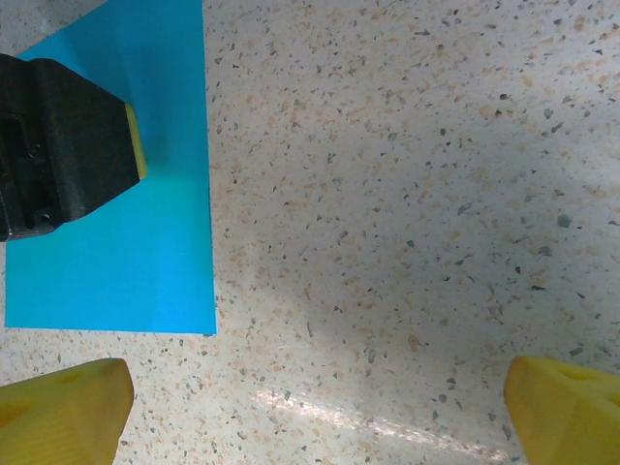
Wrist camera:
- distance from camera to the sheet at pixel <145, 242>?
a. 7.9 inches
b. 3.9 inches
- a. 7.9 inches
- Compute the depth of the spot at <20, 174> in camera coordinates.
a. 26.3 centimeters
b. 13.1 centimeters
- b. 13.1 centimeters
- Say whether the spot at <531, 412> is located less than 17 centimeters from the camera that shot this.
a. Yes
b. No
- a. Yes
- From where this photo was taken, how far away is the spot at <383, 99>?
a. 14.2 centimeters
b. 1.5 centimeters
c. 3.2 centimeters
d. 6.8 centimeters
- a. 14.2 centimeters
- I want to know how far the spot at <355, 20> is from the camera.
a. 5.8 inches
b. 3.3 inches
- a. 5.8 inches
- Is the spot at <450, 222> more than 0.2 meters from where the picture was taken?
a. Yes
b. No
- b. No
